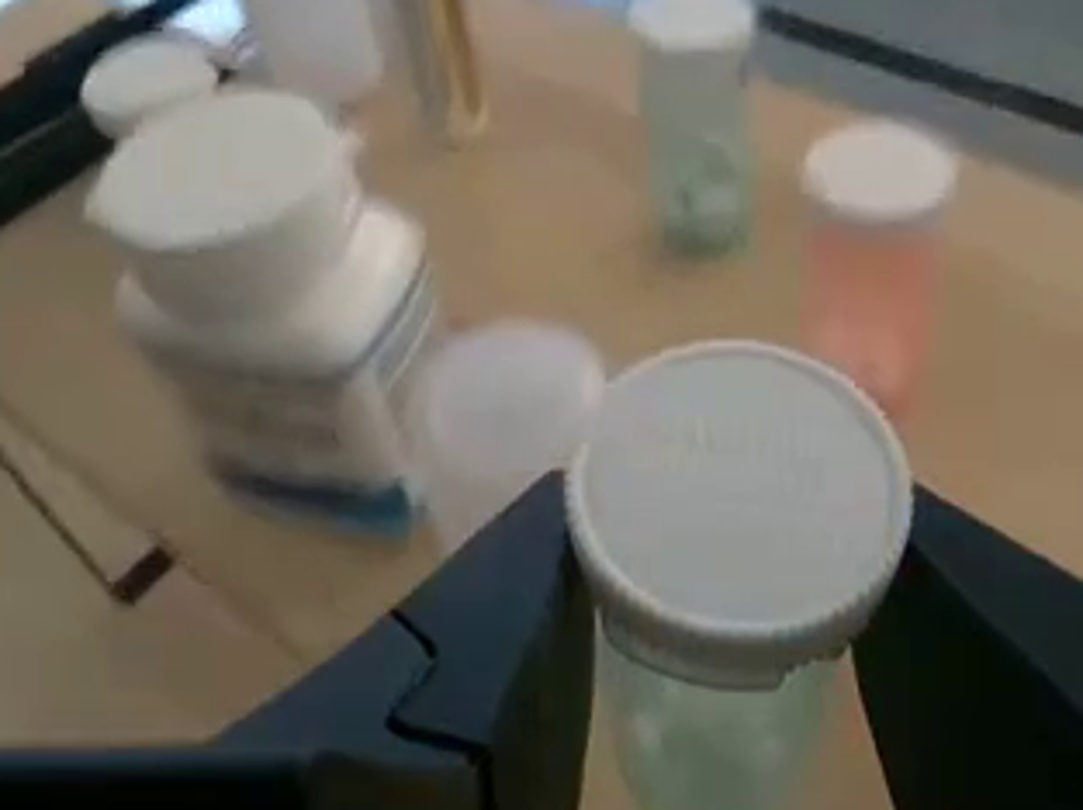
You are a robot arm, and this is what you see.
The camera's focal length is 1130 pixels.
Q1. width of the white cap at [738, 479], in inches?
A1. About 1.0 inches.

Q2. How far does the camera sit from the white cap at [738, 479], in inches?
A2. About 3.4 inches.

